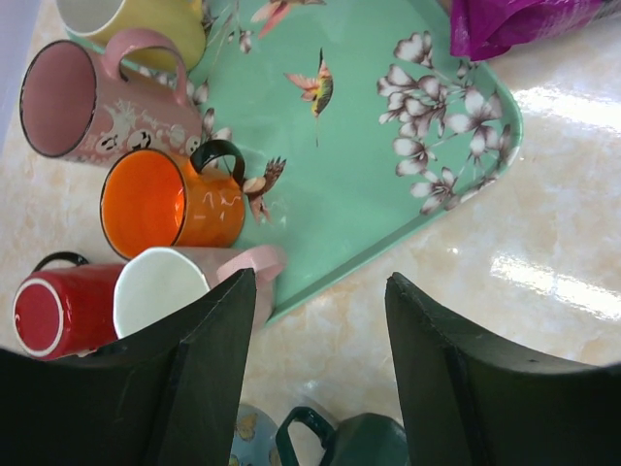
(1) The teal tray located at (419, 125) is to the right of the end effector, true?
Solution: Yes.
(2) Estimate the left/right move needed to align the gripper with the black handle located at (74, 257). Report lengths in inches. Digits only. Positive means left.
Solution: 10.7
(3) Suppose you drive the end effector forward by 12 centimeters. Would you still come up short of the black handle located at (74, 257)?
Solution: Yes.
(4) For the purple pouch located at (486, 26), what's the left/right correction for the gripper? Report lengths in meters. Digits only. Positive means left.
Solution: -0.103
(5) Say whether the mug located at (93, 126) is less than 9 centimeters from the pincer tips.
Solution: No.
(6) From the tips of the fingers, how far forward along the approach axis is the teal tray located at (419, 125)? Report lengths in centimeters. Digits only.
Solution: 17.4
